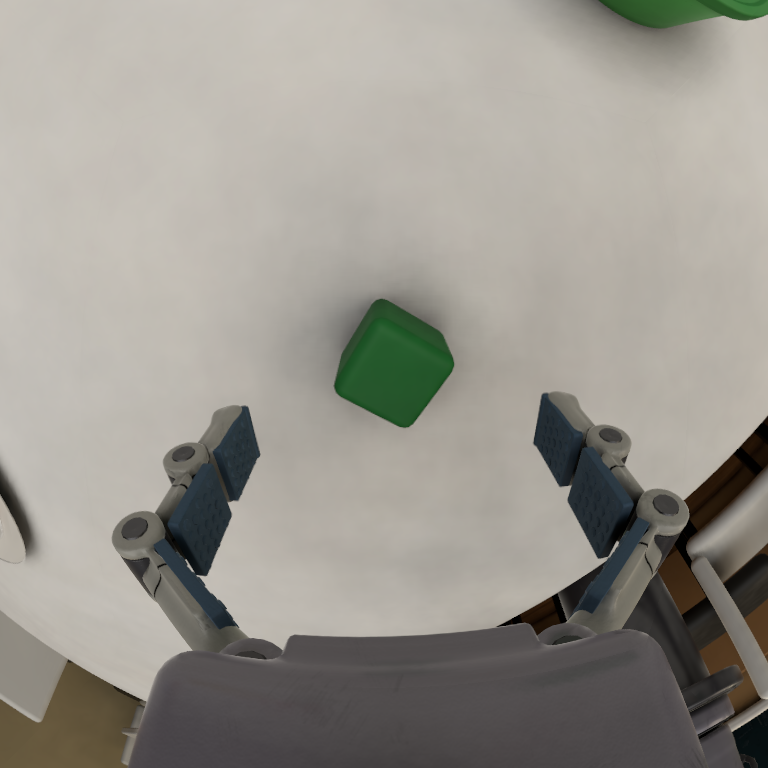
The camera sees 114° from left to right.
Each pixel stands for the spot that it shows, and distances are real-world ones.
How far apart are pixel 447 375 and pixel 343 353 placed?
0.050 meters

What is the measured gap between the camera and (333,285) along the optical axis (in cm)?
17.0

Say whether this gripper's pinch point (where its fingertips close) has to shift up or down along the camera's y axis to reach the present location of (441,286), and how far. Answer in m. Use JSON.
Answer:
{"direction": "up", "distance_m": 0.059}

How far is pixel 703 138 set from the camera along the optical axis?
5.00 inches

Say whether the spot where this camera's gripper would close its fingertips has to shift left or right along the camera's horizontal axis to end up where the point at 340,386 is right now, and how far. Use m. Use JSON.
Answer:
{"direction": "left", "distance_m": 0.022}

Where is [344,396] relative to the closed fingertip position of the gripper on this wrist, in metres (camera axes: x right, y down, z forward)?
(-0.020, -0.010, 0.014)

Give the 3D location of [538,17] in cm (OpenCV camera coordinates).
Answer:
(7.0, -16.7, 10.9)

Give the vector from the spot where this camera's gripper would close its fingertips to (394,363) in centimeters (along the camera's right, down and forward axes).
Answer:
(-0.1, -2.3, 0.7)

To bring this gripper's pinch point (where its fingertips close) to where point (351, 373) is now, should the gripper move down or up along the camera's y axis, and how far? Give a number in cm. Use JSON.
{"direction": "up", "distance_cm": 1.9}

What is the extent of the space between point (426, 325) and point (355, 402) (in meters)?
0.047

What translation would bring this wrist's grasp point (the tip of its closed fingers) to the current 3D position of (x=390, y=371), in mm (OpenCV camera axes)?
(-2, -20, 8)

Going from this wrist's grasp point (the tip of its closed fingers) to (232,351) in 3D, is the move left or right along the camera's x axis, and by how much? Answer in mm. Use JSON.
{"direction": "left", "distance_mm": 81}

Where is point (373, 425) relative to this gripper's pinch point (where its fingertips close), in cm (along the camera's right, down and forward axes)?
(-1.0, 0.7, 6.4)

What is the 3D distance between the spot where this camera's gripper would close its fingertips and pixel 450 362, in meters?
0.033

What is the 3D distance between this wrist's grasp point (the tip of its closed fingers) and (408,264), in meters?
0.073

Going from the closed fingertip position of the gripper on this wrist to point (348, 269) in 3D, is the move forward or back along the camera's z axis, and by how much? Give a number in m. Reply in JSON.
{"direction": "forward", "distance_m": 0.028}

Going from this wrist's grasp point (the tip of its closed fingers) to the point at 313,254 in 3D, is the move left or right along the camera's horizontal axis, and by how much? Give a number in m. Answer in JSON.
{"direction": "left", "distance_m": 0.036}

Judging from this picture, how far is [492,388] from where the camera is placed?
194 mm

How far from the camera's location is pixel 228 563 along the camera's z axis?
0.860ft

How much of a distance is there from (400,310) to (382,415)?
4.6 centimetres
